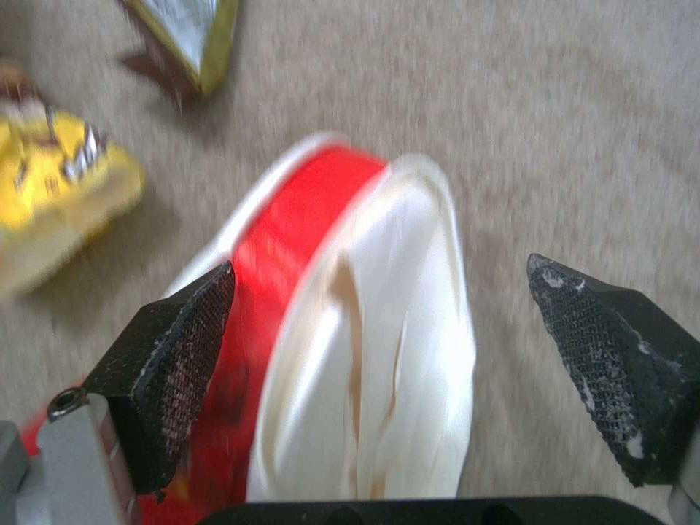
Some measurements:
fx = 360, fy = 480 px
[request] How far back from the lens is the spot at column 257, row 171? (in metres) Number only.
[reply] 0.269
